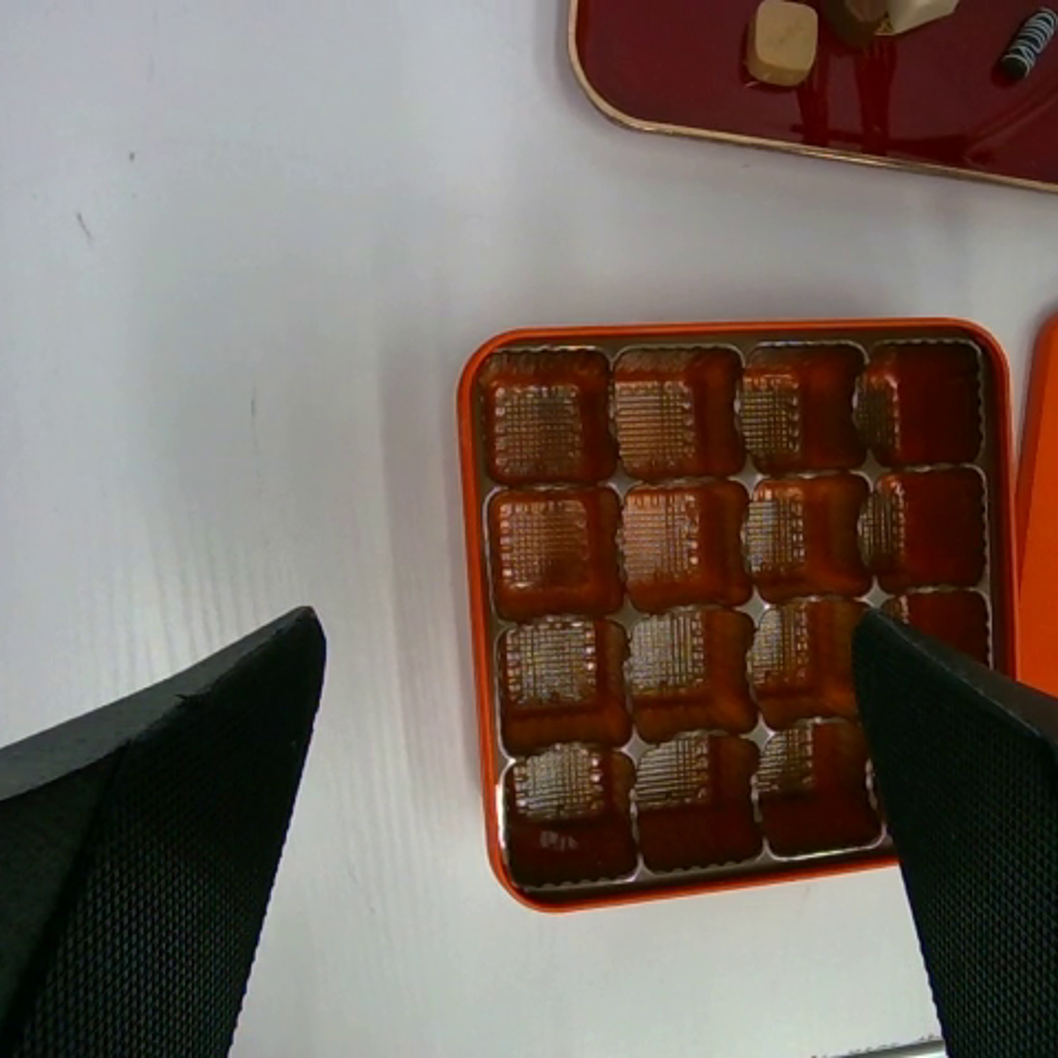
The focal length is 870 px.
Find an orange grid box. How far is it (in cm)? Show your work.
Position in the image: (477, 620)
Edge pixels: (730, 325), (749, 884)
Apparent size = sqrt((749 - 730)^2 + (884 - 325)^2) = 559 px
Physical size ≈ 17.9 cm
Distance from the camera = focal length * physical size / apparent size = 870 * 17.9 / 559 = 27.9 cm
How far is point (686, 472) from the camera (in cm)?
30.6
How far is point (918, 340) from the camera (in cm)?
28.5
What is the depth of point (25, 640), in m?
0.291
